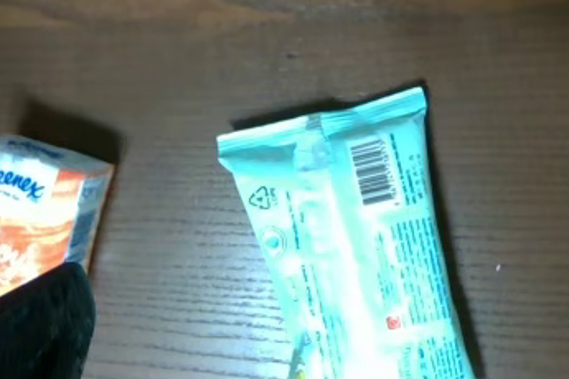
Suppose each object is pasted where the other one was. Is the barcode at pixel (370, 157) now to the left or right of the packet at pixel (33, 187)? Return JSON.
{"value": "left"}

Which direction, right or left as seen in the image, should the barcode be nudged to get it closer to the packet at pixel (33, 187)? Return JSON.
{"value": "left"}

